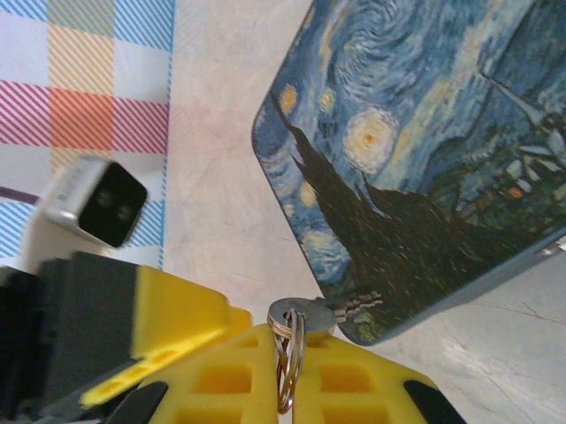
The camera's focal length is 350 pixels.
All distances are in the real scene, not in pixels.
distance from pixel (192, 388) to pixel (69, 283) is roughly ten centimetres
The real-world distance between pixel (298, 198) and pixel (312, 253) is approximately three centimetres.
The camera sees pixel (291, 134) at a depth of sixteen centimetres.
